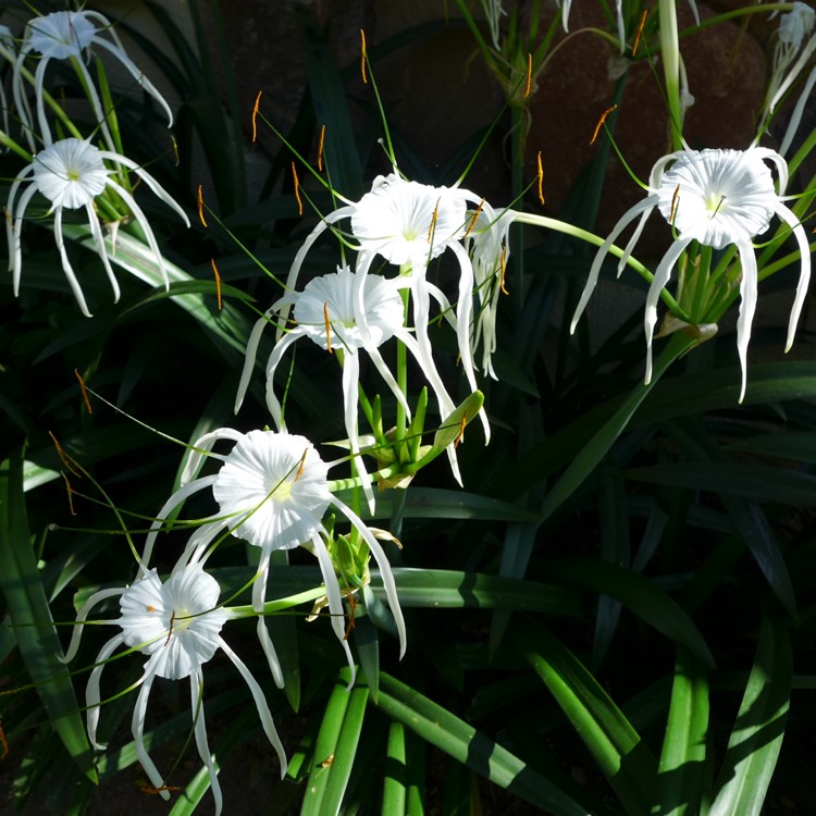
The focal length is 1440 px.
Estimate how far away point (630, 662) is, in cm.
96.7
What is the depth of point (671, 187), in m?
0.611
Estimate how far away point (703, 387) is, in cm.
79.5
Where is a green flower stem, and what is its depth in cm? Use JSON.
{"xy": [598, 243], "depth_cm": 64.7}
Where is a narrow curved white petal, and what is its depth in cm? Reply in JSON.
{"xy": [745, 308], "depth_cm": 59.4}
